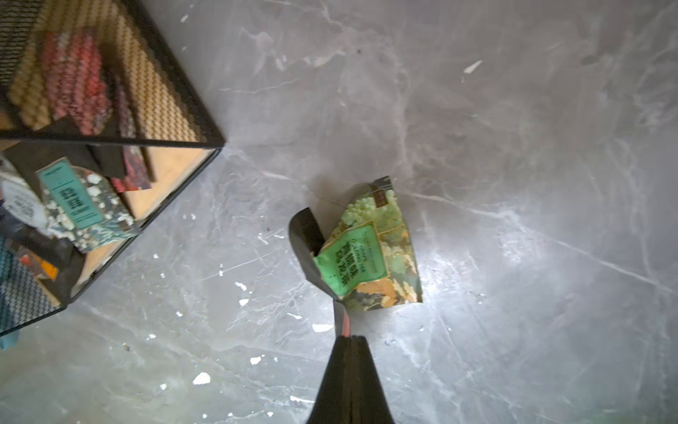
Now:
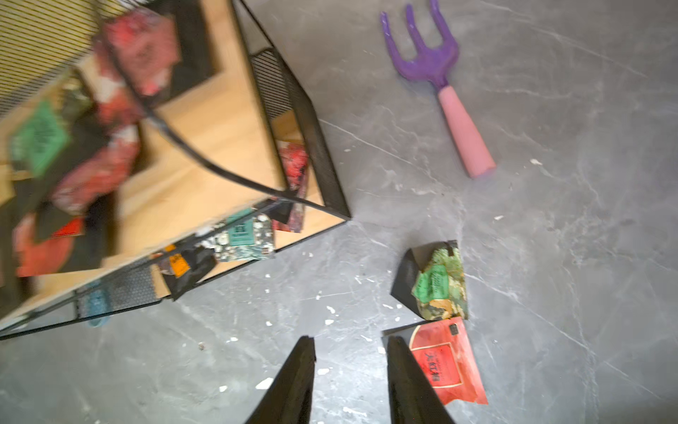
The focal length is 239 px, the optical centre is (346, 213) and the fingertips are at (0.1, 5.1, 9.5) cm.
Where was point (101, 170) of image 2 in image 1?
out of view
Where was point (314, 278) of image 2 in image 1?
[207, 248]
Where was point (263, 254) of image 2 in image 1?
[125, 230]
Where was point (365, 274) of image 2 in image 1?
[270, 228]
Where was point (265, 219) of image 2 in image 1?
[98, 180]
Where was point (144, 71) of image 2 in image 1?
out of view
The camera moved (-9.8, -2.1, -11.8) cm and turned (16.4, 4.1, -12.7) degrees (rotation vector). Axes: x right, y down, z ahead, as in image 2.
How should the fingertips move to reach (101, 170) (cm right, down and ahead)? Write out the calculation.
In image 1: out of view, so can't triangulate
Depth ≈ 15.2 cm
Right of the camera ≈ -15.6 cm
Down from the camera ≈ -2.5 cm
From the fingertips = (right, down, depth) - fingertips = (-15.6, -2.5, 15.2) - (0.1, 5.1, 9.5) = (-15.7, -7.6, 5.7) cm
If I closed now, would that point be between the fingertips? no
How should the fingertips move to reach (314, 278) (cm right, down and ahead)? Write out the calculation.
In image 1: (207, 248)
Lens distortion: small
Without the rotation = (207, 248) rotated by (-16.4, -4.1, 12.7) degrees = (159, 287)
Parallax in x = 159 - 314 = -155 px
Pixels from centre = 159 - 346 = -187 px
Depth = (focal length × move right - pixels from centre × move ahead) / parallax = (239 × (-9.8) - (-187) × (-11.8)) / (-155) = (-2342.2 - 2206.6) / (-155) = -4548.8 / (-155) = 29.3 cm
Right of the camera ≈ -3.9 cm
Down from the camera ≈ 7.5 cm
From the fingertips = (right, down, depth) - fingertips = (-3.9, 7.5, 29.3) - (0.1, 5.1, 9.5) = (-4.0, 2.4, 19.8) cm
If I closed now, would that point be between the fingertips? no
